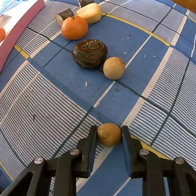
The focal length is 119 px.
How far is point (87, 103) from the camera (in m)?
0.134
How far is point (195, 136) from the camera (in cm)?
12.0
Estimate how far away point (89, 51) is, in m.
0.133
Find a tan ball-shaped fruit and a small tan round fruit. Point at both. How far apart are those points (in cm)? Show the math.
Tan ball-shaped fruit: at (113, 68), depth: about 12.8 cm
Small tan round fruit: at (109, 134), depth: about 10.8 cm
Difference across the image: about 6.7 cm
Depth difference = 12.8 - 10.8 = 2.0 cm
Straight-line distance = sqrt(difference across the image^2 + depth difference^2) = sqrt(6.7^2 + 2.0^2) = 7.0 cm
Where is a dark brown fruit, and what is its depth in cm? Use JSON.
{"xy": [89, 53], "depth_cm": 13.3}
